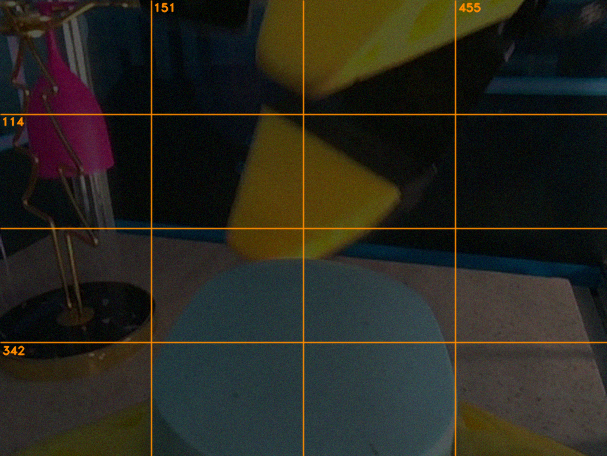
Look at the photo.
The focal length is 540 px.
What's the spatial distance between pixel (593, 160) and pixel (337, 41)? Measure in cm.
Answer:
62.0
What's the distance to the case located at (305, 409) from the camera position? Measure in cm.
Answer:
5.9
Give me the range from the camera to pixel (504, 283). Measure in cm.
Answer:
60.5
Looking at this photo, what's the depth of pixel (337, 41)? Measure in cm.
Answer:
9.5
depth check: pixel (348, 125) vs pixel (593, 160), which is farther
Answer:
pixel (593, 160)
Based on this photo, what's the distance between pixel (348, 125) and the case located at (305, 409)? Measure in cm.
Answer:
15.2
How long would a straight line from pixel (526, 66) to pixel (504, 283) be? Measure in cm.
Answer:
24.6
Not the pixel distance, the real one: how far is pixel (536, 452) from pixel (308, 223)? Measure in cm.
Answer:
11.0
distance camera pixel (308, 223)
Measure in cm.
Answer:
17.0
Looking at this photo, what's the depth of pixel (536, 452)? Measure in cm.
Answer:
6.8
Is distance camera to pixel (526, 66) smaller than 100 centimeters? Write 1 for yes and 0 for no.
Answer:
1
